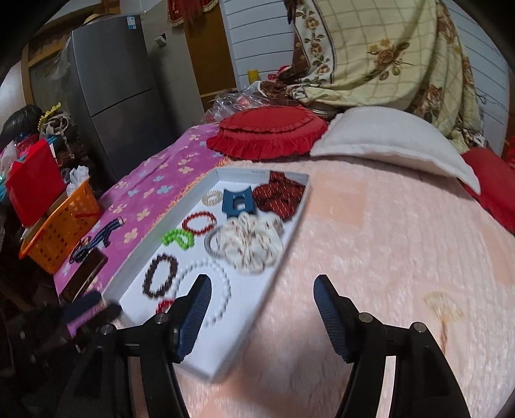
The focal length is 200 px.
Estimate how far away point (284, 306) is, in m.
0.210
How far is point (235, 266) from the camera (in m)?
0.244
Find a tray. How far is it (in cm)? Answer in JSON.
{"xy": [229, 320], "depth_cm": 20.5}
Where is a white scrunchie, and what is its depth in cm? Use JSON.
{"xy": [249, 241], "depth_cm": 24.0}
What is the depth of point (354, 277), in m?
0.219
